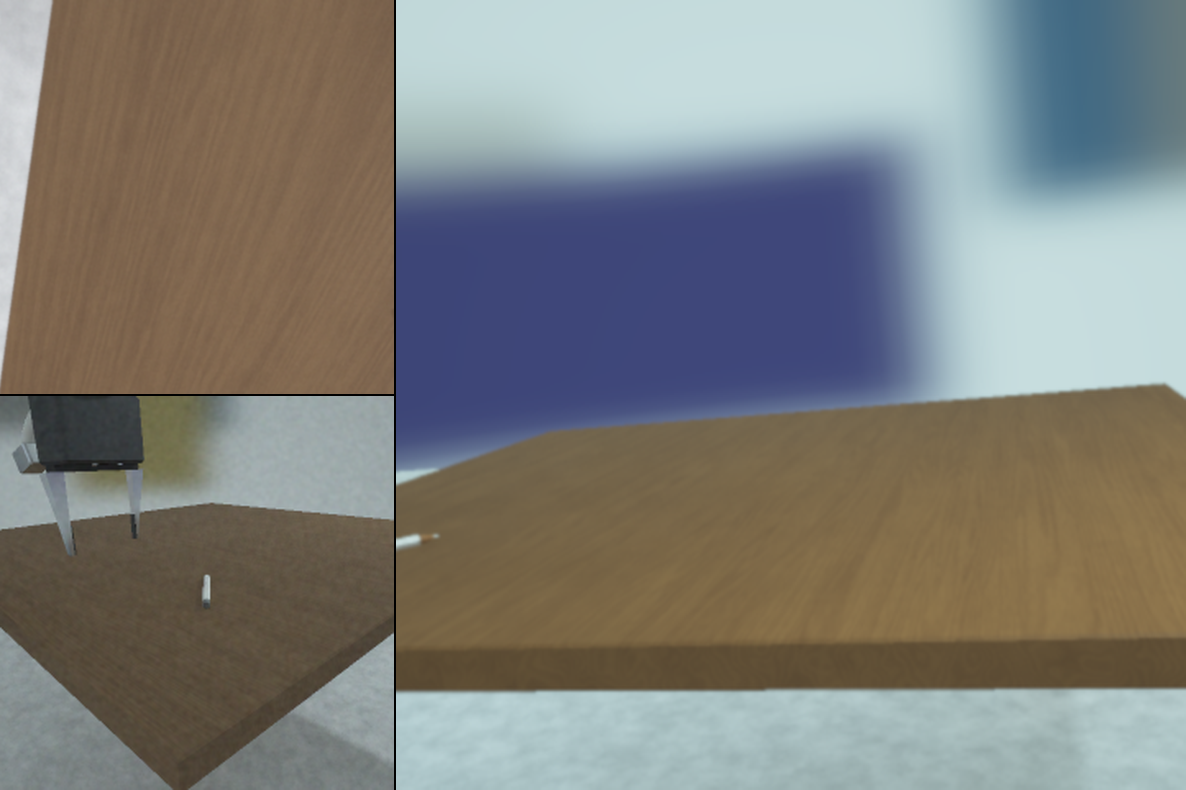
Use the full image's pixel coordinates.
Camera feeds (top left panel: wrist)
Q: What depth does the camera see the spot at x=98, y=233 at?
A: It's about 194 mm away.
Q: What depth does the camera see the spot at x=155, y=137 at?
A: It's about 174 mm away.
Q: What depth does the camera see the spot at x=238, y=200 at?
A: It's about 185 mm away.
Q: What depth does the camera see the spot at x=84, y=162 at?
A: It's about 179 mm away.
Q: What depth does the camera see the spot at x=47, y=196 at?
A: It's about 186 mm away.
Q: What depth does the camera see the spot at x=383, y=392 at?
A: It's about 233 mm away.
